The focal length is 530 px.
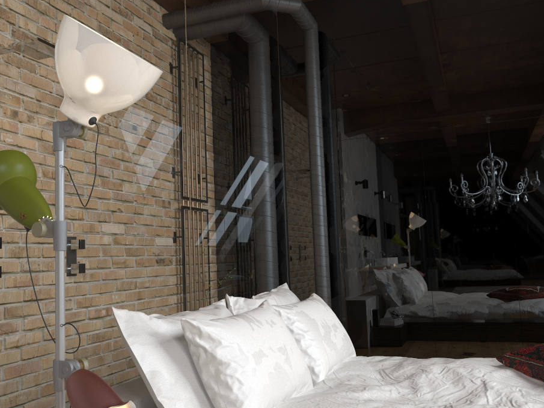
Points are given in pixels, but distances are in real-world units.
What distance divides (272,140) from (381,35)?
1.70 m

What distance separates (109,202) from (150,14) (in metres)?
0.95

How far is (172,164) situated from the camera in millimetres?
2554

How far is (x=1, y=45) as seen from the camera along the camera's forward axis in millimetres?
1671

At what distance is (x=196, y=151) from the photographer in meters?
2.79

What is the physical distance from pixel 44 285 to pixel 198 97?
142 centimetres

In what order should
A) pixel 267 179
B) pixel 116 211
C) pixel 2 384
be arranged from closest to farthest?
pixel 2 384
pixel 116 211
pixel 267 179

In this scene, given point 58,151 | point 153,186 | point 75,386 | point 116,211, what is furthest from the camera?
point 153,186

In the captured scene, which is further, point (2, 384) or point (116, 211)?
point (116, 211)

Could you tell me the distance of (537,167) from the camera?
4.21 m

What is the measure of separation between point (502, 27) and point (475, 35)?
209 mm

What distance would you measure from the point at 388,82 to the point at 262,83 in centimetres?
146

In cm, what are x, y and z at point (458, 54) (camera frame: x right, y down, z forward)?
(158, -127, 450)

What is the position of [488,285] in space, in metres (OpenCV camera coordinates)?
(1.75, 0.66, 4.27)

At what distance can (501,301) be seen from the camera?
4.23 m

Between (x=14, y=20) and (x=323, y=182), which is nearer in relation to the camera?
(x=14, y=20)

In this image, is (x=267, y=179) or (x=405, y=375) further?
(x=267, y=179)

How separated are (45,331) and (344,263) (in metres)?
3.27

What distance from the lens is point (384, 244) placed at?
4.60m

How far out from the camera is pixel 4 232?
5.33 feet

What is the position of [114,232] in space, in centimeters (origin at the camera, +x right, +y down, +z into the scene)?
(-62, 11, 211)

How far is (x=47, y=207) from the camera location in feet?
4.57

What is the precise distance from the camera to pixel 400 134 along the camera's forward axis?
463 cm
